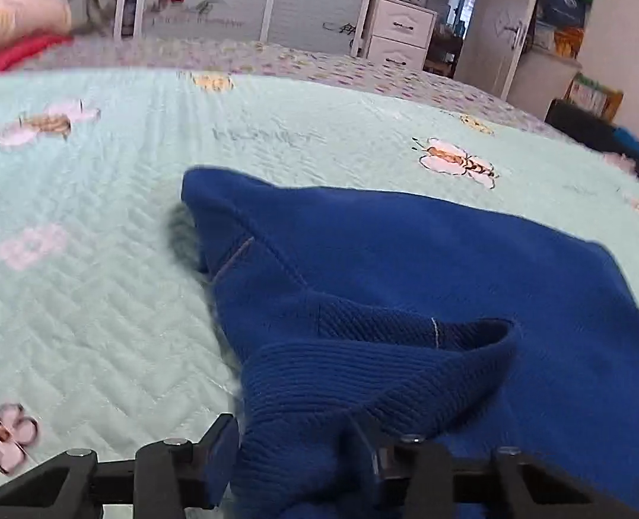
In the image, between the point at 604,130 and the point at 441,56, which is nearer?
the point at 604,130

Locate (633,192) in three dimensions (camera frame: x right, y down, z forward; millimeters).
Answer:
(834, -207, 951)

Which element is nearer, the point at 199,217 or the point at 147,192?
the point at 199,217

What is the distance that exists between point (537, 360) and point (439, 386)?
13.5cm

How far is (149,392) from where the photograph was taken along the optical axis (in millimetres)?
190

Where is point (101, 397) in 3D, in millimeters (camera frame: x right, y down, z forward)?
(-101, 62, 180)

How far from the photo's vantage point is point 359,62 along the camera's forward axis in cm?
146.5

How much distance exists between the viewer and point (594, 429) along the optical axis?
0.22 metres

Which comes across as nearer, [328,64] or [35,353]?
[35,353]

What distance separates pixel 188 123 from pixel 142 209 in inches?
9.61

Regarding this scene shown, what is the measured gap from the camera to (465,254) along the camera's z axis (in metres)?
0.33

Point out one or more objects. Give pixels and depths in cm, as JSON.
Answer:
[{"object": "ribbed sleeve cuff", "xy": [359, 383], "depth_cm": 16.0}, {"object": "blue sweater", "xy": [418, 282], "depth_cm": 28.4}, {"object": "bed", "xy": [62, 282], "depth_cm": 24.0}]

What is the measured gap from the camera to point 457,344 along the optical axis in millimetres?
215

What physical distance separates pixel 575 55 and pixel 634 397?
2972 millimetres

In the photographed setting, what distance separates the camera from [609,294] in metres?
0.32

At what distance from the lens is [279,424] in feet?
0.47

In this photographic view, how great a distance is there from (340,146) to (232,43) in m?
1.04

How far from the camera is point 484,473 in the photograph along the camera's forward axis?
8.8cm
